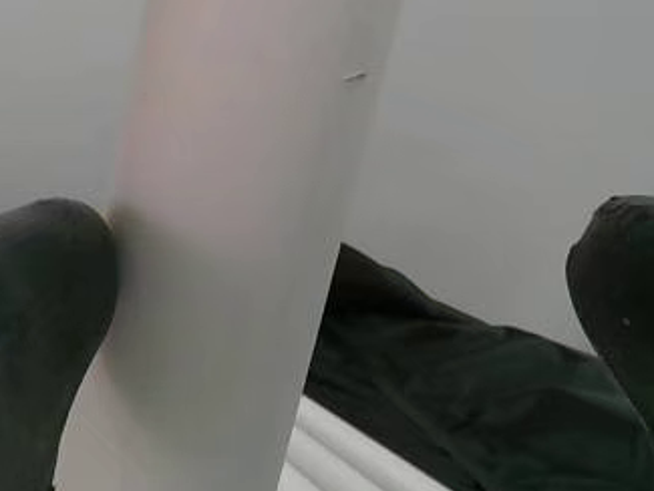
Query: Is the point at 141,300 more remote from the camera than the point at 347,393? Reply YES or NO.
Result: NO.
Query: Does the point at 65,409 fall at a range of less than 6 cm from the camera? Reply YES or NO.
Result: NO.
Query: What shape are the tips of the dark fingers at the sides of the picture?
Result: Rounded and blunt
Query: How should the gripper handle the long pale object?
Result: Grip it gently but firmly from both sides and move it slowly.
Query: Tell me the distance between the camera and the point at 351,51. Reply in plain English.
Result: In camera coordinates, the point at 351,51 has a depth of 9.5 cm.
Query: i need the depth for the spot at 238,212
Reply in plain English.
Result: The range from the camera to the spot at 238,212 is 9.7 cm.
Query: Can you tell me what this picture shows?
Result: A close-up of a pale, smooth, elongated object beside a dark gripper finger, with another finger on the right, dark crumpled fabric and some white ridges below, and a plain grey background.
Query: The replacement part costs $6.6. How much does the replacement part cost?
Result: $6.6
